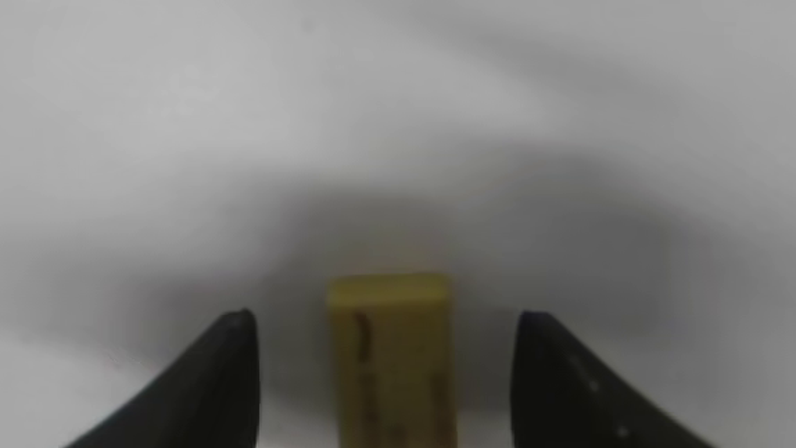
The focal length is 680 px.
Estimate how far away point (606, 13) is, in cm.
11.3
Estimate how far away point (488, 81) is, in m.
0.12
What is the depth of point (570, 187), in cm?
11.9
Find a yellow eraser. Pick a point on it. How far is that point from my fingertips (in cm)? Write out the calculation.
Where the fingertips would meet: at (381, 360), depth ≈ 12.0 cm
Yellow eraser: at (391, 371), depth ≈ 11.7 cm
Ahead = object depth − fingertip depth = 11.7 − 12.0 = -0.3 cm
Right of the fingertips ≈ 0.2 cm
Down from the fingertips ≈ 0.1 cm
Distance = √(ahead² + right² + down²) = √((-0.3)² + 0.2² + 0.1²) = 0.4 cm
